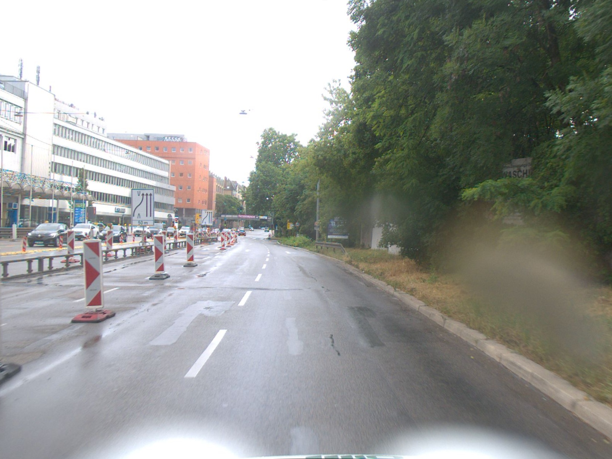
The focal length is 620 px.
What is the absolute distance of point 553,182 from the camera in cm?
1330

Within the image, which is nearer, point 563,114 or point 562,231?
point 563,114

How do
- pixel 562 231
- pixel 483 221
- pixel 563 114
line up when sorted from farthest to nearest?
pixel 483 221 > pixel 562 231 > pixel 563 114

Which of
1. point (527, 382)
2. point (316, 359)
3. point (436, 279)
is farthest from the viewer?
point (436, 279)

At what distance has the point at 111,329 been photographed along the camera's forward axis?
30.2 ft

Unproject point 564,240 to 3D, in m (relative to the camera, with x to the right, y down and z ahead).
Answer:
(5.02, 0.21, 11.88)

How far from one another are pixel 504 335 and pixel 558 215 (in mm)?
4261

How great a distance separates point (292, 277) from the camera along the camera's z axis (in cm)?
1962

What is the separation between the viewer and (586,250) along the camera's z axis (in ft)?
40.1

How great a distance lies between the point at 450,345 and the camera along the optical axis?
8.53 m

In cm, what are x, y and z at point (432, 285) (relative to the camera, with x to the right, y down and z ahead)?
(304, 129, 1479)

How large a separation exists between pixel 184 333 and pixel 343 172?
2033cm

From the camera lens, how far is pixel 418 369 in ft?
22.4

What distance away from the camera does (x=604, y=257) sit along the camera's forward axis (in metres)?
12.2

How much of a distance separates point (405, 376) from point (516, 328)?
221cm

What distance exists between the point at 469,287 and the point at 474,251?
4321 millimetres

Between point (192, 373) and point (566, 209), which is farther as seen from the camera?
point (566, 209)

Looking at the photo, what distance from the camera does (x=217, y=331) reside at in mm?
9351

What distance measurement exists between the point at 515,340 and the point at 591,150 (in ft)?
15.9

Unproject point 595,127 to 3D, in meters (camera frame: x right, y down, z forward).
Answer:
(4.64, -1.57, 9.79)

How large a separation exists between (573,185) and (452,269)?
7.16 metres

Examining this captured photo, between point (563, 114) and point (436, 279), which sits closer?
point (563, 114)

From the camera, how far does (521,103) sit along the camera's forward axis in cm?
1499
